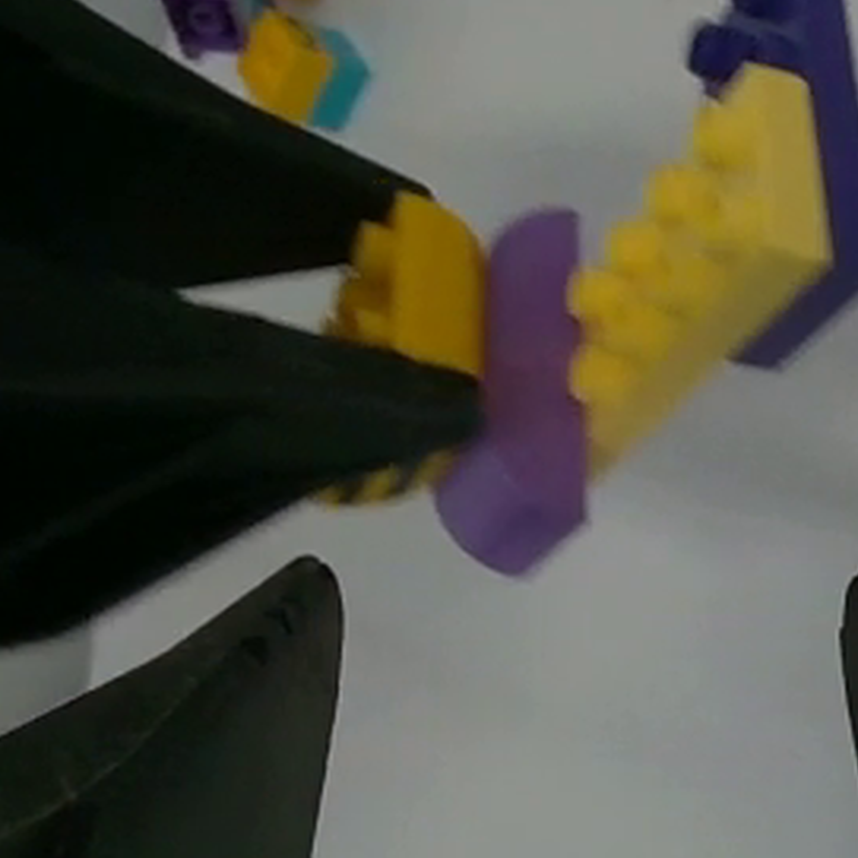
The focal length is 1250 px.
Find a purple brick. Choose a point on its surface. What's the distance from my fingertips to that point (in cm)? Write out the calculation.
Where the fingertips would meet: pixel (590, 591), depth ≈ 14.9 cm
Purple brick: pixel (511, 495), depth ≈ 20.9 cm
Ahead = object depth − fingertip depth = 20.9 − 14.9 = 6.0 cm
Right of the fingertips ≈ -1.4 cm
Down from the fingertips ≈ -0.6 cm
Distance = √(ahead² + right² + down²) = √(6.0² + (-1.4)² + (-0.6)²) = 6.2 cm
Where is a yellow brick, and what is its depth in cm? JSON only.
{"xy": [729, 242], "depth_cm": 17.0}
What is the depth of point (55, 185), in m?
0.188
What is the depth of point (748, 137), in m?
0.174
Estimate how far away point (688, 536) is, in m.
0.393
